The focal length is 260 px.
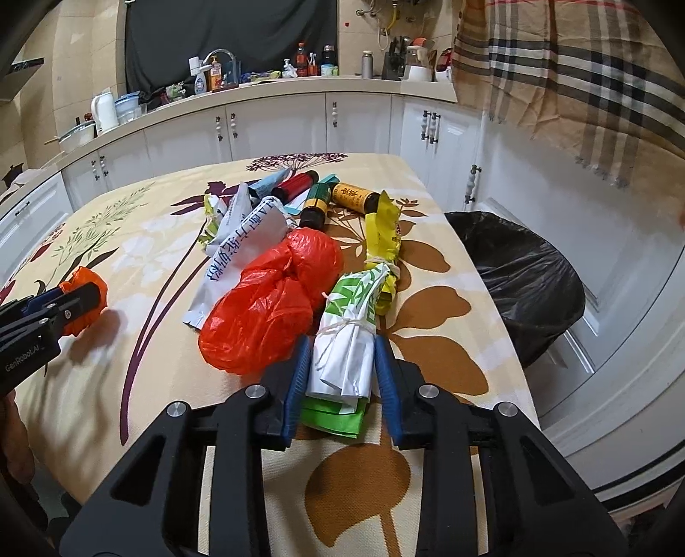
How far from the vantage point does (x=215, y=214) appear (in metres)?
0.239

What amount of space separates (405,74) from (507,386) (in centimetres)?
146.4

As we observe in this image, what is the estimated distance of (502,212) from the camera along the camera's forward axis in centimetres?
55.9

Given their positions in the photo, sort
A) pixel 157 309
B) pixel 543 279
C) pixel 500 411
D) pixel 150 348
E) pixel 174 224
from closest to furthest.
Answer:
pixel 500 411
pixel 150 348
pixel 157 309
pixel 174 224
pixel 543 279

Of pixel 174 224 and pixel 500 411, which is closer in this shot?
pixel 500 411

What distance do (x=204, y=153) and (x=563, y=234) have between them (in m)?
1.319

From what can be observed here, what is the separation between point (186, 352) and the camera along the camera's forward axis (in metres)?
0.135

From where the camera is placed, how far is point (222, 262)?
157 mm

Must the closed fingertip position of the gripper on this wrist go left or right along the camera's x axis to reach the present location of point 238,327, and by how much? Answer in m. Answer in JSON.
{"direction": "left", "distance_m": 0.048}

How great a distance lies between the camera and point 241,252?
16.6 cm

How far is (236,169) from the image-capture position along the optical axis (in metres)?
0.402

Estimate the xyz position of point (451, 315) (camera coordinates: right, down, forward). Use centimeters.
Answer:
(6.9, 2.5, 15.7)

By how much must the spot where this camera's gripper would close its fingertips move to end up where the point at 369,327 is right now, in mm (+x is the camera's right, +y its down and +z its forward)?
(11, -13, -9)

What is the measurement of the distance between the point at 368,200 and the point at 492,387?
185mm

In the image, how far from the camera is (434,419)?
2.57 inches

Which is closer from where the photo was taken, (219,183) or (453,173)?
(219,183)

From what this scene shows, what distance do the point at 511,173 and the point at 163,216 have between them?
0.685m

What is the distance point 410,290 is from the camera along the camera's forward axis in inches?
6.90

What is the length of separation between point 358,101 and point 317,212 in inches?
40.68

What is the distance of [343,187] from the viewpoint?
10.11 inches

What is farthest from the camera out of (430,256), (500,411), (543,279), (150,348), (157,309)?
(543,279)

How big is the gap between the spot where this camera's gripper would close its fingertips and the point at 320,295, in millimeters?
32

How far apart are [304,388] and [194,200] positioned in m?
0.320

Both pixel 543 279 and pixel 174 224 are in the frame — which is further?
pixel 543 279

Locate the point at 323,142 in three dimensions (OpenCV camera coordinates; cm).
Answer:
(-9.3, -60.2, 108.2)

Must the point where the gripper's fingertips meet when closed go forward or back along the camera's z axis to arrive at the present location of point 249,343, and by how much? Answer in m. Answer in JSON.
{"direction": "back", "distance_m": 0.023}

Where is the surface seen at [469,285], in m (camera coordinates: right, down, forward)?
(0.091, 0.007, 0.177)
